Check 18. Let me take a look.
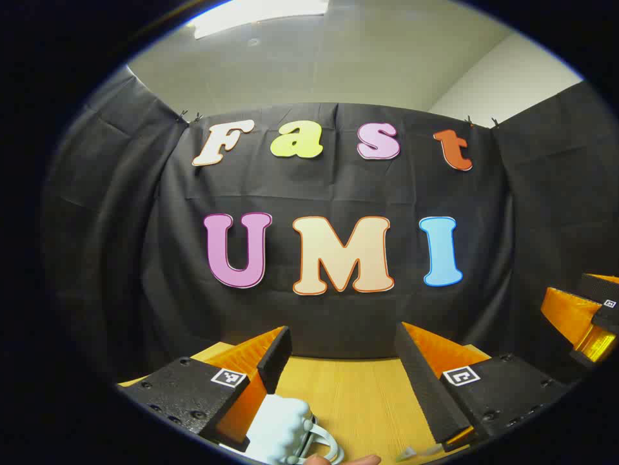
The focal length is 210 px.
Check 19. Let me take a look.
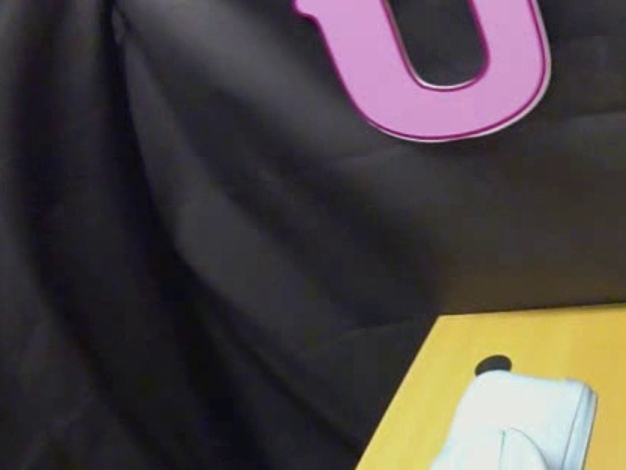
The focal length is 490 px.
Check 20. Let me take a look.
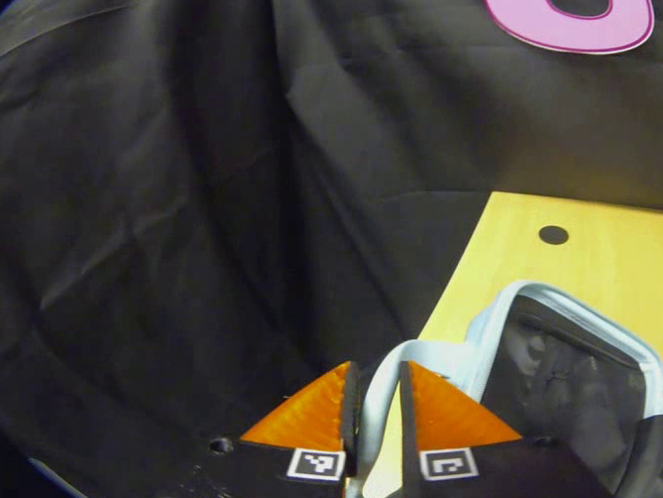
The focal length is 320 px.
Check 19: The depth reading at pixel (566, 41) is 0.45 m.
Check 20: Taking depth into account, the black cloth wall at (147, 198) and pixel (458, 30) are 0.58 m apart.
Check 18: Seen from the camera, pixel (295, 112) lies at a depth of 0.81 m.
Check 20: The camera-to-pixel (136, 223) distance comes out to 0.39 m.
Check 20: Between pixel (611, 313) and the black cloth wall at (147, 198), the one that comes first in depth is pixel (611, 313).
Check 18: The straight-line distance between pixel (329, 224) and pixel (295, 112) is 0.64 m.
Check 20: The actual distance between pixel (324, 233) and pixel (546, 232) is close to 0.49 m.
